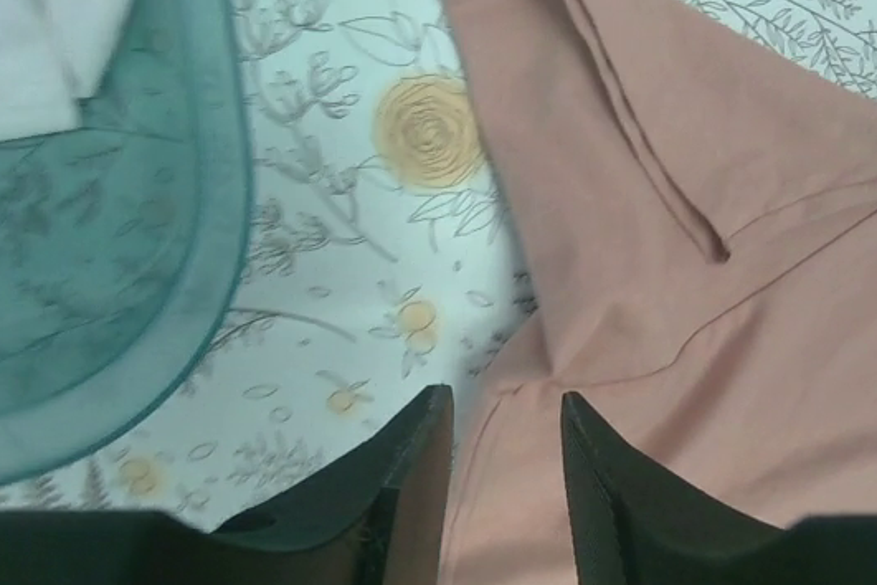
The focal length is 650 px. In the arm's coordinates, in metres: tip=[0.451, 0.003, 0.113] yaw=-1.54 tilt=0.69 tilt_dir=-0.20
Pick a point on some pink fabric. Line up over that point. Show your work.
Pink fabric: pixel (790, 276)
Spot straight below the gripper: (457, 318)
Error right in the picture ≈ 0.134 m
Error up in the picture ≈ 0.013 m
Picture right, in the arm's axes = (cos(yaw), sin(yaw)) = (cos(-1.54), sin(-1.54)) = (0.031, -1.000)
Picture up, in the arm's axes = (-sin(yaw), cos(yaw)) = (1.000, 0.031)
Move = error right × picture right + error up × picture up = 0.134 × (0.031, -1.000) + 0.013 × (1.000, 0.031) = (0.017, -0.134) m
Goal = tip + move = (0.451, 0.003) + (0.017, -0.134) = (0.468, -0.131) m
Distance to move = √(0.017² + (-0.134)²) = 0.135 m
Lined up to begin with (within 0.02 m)? 0.135 ≥ 0.02, so no
